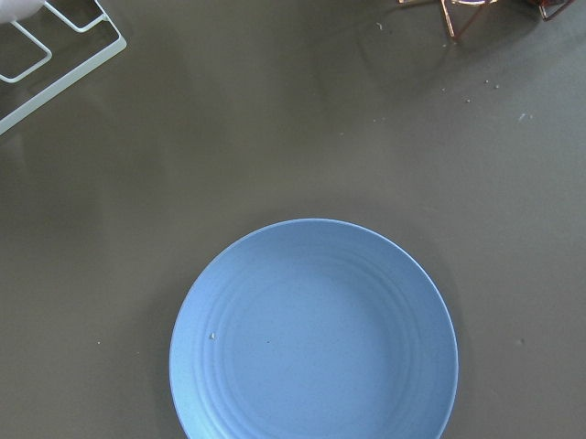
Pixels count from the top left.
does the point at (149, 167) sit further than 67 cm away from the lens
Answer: No.
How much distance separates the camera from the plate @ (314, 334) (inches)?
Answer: 14.1 in.
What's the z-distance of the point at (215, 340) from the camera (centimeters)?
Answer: 35.0 cm.
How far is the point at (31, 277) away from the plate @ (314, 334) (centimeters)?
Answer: 24.3 cm.
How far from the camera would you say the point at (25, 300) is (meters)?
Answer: 0.356 m.
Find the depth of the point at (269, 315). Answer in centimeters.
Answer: 35.8 cm.
